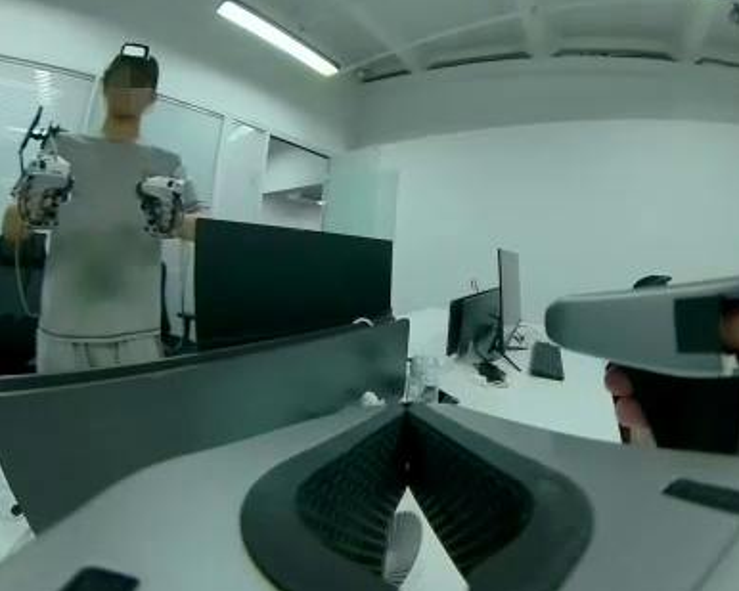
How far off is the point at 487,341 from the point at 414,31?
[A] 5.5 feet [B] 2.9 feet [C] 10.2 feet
C
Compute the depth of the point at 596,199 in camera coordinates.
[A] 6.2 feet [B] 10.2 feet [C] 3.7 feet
A
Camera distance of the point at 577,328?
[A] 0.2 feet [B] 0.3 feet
B
